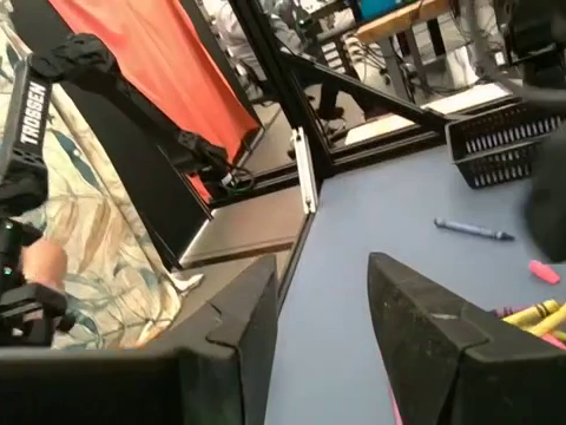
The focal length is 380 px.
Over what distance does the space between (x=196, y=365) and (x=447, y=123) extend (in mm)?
633

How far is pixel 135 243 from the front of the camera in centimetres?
199.8

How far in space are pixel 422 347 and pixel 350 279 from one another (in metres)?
0.397

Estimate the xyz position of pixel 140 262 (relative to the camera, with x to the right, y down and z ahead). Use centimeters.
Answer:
(-74.9, 26.4, 202.3)

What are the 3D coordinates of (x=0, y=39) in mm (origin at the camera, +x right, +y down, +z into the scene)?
(-1195, -731, 1612)

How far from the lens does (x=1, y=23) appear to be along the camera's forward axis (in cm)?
162.8

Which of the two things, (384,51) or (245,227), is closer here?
(384,51)

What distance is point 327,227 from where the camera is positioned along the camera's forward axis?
0.580 metres

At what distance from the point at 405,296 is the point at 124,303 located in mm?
2067

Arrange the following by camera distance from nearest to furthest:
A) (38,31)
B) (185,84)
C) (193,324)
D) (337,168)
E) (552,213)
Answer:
(193,324) → (552,213) → (337,168) → (38,31) → (185,84)

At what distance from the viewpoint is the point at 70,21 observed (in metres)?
2.358

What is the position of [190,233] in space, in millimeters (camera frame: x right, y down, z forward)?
(-664, 148, 2759)

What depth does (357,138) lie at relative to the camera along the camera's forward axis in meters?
0.771

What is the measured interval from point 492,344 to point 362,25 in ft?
7.109

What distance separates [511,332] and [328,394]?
1.064ft

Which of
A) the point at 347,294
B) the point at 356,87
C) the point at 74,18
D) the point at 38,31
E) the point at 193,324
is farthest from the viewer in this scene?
the point at 74,18

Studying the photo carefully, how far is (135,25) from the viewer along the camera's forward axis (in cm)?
279.7

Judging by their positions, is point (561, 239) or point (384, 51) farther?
point (384, 51)

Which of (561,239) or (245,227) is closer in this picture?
(561,239)

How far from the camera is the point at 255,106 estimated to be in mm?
3814

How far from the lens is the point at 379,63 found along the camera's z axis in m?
1.992

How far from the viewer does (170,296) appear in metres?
2.156

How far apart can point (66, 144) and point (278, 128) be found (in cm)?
225.7
